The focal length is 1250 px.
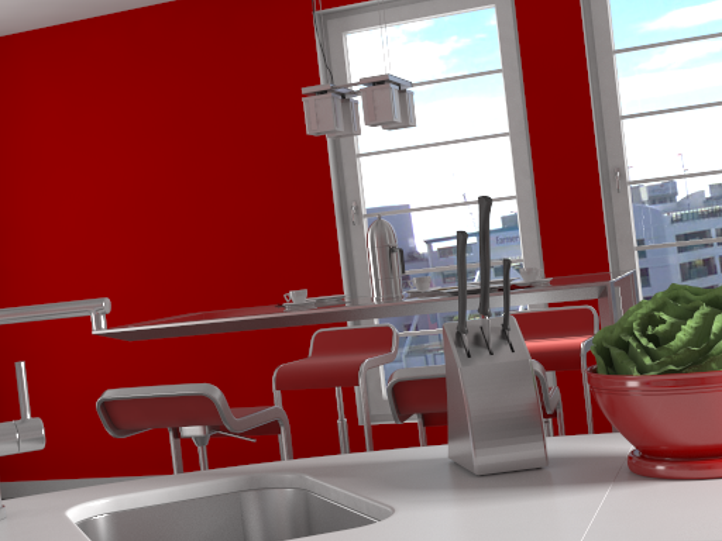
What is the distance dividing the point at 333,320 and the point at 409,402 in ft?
2.58

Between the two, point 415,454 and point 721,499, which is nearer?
point 721,499

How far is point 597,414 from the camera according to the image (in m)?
6.00

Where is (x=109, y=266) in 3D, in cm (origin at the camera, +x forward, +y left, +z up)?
(672, 137, 2)

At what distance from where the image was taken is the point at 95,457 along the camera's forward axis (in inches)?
268

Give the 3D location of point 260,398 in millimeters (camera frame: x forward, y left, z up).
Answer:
(6496, 526, -666)

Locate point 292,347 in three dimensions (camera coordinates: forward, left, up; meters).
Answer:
(6.43, 0.35, -0.40)

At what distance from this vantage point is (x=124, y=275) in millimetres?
6695

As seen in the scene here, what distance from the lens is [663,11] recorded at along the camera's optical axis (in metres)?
5.95

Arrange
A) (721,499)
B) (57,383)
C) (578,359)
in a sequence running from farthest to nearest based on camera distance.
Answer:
(57,383), (578,359), (721,499)

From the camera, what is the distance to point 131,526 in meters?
1.60

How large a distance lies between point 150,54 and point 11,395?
2078 millimetres

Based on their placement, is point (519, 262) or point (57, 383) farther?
point (57, 383)

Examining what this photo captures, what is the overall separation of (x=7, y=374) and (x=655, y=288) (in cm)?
353

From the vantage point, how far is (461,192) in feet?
20.6

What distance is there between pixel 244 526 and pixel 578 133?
457cm

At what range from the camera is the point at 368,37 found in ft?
20.9

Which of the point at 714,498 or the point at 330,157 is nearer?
the point at 714,498

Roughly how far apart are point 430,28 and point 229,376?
81.1 inches

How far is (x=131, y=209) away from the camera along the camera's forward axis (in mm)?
6667

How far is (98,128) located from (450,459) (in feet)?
17.7

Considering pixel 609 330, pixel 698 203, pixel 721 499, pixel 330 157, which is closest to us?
pixel 721 499

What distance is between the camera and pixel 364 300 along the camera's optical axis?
13.9ft
